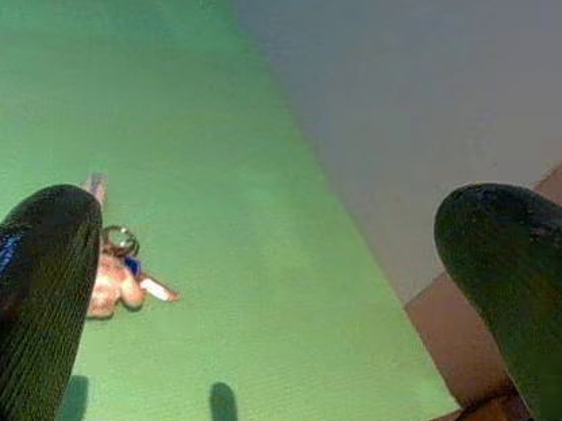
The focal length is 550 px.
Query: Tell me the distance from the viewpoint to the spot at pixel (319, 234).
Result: 16.7 in
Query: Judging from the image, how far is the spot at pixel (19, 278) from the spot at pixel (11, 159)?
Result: 12.3 in
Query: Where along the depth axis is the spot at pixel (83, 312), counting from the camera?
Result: 3.7 in
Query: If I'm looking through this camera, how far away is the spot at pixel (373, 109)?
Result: 16.9 in
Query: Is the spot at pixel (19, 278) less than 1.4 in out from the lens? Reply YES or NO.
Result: NO
